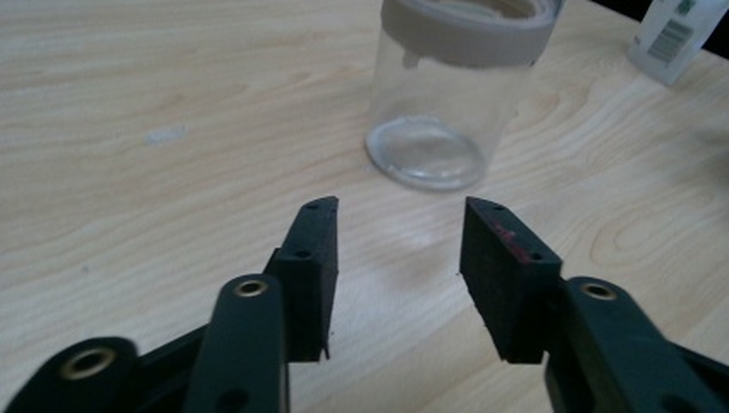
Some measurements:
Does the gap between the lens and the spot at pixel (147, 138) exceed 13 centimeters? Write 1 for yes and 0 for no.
1

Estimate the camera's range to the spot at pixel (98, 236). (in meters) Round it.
About 0.17 meters from the camera.

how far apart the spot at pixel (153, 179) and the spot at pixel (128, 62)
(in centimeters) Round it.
Roughly 13 centimeters.

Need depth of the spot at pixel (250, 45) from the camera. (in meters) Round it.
Its depth is about 0.31 meters.

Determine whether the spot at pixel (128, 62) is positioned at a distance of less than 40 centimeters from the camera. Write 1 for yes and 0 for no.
1

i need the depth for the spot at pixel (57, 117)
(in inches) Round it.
Around 9 inches.

